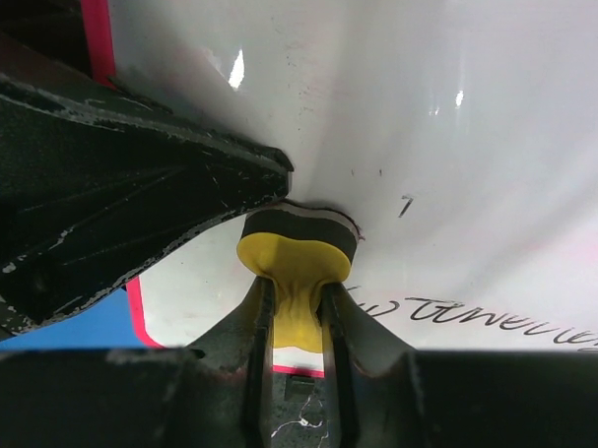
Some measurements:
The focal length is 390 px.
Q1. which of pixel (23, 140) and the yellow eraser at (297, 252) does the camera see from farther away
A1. My answer is the yellow eraser at (297, 252).

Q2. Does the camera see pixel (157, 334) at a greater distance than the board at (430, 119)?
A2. Yes.

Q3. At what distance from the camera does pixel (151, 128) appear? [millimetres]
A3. Roughly 88 mm.

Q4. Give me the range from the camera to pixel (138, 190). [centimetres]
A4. Its depth is about 9.8 cm.

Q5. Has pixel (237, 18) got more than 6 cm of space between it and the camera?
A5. Yes.

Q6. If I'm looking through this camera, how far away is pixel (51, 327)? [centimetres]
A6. Roughly 23.3 cm from the viewpoint.

